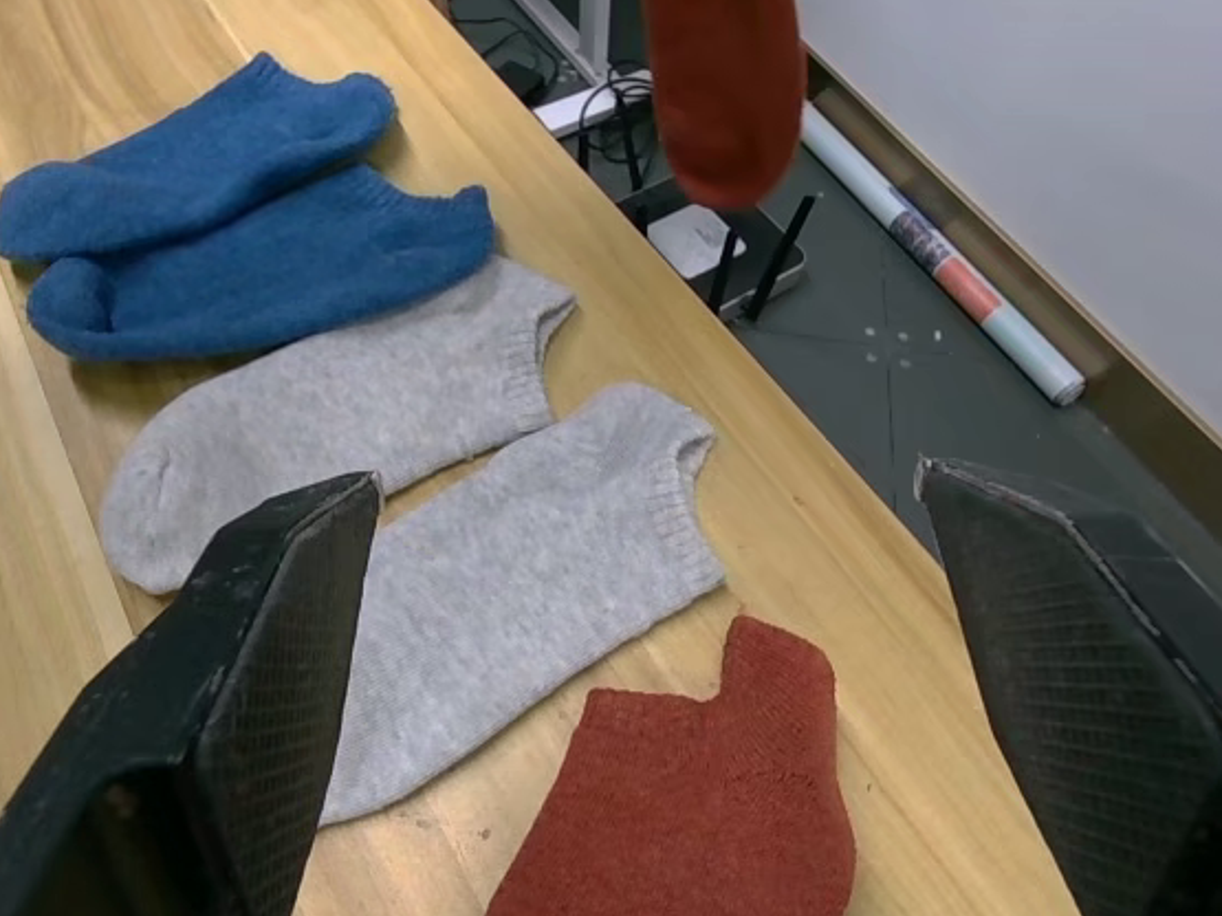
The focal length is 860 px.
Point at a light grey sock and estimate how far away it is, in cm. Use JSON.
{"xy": [399, 395], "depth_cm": 32.2}
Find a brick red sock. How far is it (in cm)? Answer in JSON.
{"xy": [694, 818], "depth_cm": 23.8}
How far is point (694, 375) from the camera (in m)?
0.329
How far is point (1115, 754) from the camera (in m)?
0.068
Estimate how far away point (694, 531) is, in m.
0.283
